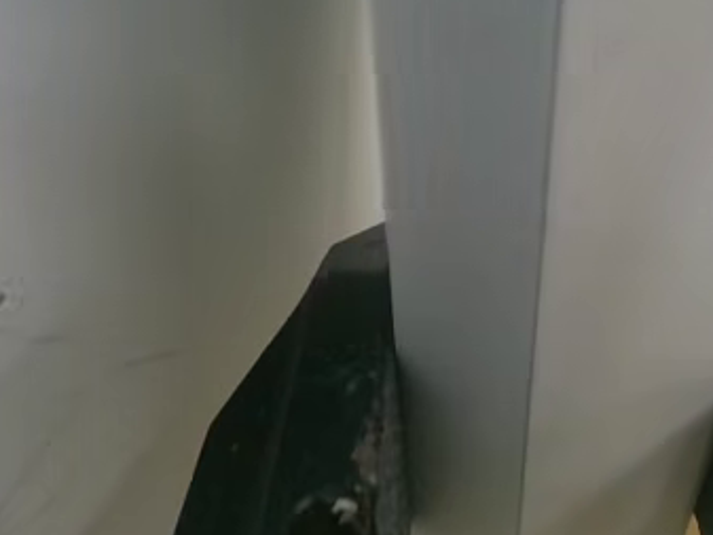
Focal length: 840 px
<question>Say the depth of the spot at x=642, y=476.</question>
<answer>7.0 cm</answer>
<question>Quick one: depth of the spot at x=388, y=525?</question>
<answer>6.6 cm</answer>
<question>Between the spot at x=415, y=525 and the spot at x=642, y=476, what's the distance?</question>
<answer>2.2 cm</answer>
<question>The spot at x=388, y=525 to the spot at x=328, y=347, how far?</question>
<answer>1.4 cm</answer>
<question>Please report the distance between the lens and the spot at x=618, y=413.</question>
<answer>6.5 cm</answer>
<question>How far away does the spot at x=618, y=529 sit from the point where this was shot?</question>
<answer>7.5 cm</answer>
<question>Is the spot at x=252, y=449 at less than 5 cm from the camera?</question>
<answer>no</answer>
